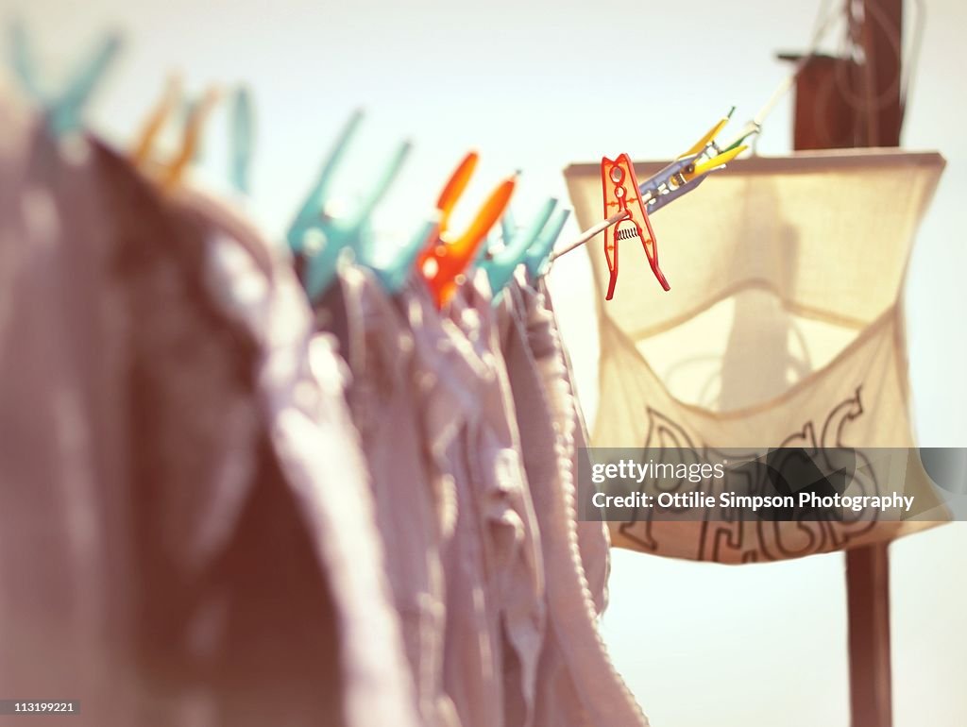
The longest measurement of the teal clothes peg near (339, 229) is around 7 cm.
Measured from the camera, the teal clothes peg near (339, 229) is 73 cm away.
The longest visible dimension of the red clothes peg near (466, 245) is 7 cm.
